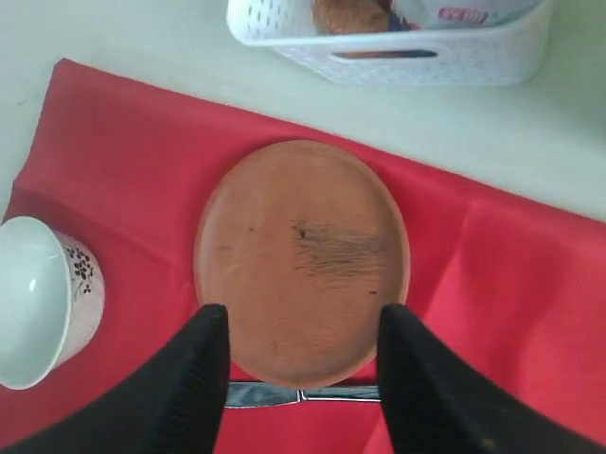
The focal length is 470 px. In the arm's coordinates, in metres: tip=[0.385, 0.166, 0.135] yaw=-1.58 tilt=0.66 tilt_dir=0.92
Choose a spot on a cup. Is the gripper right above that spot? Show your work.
Cup: pixel (51, 278)
Spot straight below the gripper: (446, 279)
Offset right in the picture ~ -0.328 m
Offset up in the picture ~ -0.026 m
Picture right, in the arm's axes = (cos(yaw), sin(yaw)) = (cos(-1.58), sin(-1.58)) = (-0.009, -1.000)
Picture up, in the arm's axes = (-sin(yaw), cos(yaw)) = (1.000, -0.009)
Move = offset right * picture right + offset up * picture up = -0.328 * (-0.009, -1.000) + (-0.026) * (1.000, -0.009) = (-0.023, 0.328) m
Target = tip + move = (0.385, 0.166) + (-0.023, 0.328) = (0.362, 0.494) m
Length of the move = sqrt((-0.023)**2 + 0.328**2) = 0.329 m
Lined up (within 0.02 m)? 0.329 >= 0.02, so no
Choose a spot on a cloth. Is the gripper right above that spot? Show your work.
Cloth: pixel (125, 165)
Spot straight below the gripper: (446, 279)
Offset right in the picture ~ -0.256 m
Offset up in the picture ~ 0.070 m
Picture right, in the arm's axes = (cos(yaw), sin(yaw)) = (cos(-1.58), sin(-1.58)) = (-0.009, -1.000)
Picture up, in the arm's axes = (-sin(yaw), cos(yaw)) = (1.000, -0.009)
Move = offset right * picture right + offset up * picture up = -0.256 * (-0.009, -1.000) + 0.070 * (1.000, -0.009) = (0.072, 0.255) m
Target = tip + move = (0.385, 0.166) + (0.072, 0.255) = (0.457, 0.421) m
Length of the move = sqrt(0.072**2 + 0.255**2) = 0.265 m
Lined up (within 0.02 m)? 0.265 >= 0.02, so no
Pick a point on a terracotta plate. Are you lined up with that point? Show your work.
Terracotta plate: pixel (301, 243)
Spot straight below the gripper: (446, 279)
Offset right in the picture ~ -0.087 m
Offset up in the picture ~ 0.015 m
Picture right, in the arm's axes = (cos(yaw), sin(yaw)) = (cos(-1.58), sin(-1.58)) = (-0.009, -1.000)
Picture up, in the arm's axes = (-sin(yaw), cos(yaw)) = (1.000, -0.009)
Move = offset right * picture right + offset up * picture up = -0.087 * (-0.009, -1.000) + 0.015 * (1.000, -0.009) = (0.016, 0.087) m
Target = tip + move = (0.385, 0.166) + (0.016, 0.087) = (0.401, 0.253) m
Length of the move = sqrt(0.016**2 + 0.087**2) = 0.088 m
Lined up (within 0.02 m)? 0.088 >= 0.02, so no
